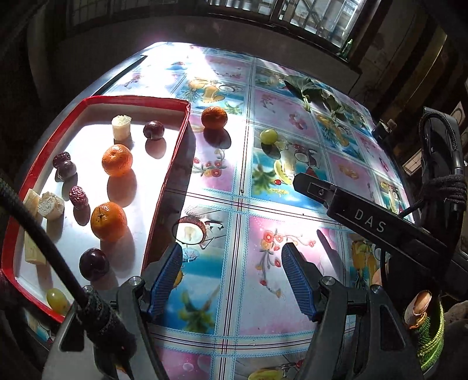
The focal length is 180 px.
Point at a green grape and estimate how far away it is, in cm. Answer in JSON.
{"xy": [269, 136], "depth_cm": 24.3}
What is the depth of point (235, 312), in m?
0.143
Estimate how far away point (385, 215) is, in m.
0.067
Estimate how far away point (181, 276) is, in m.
0.149
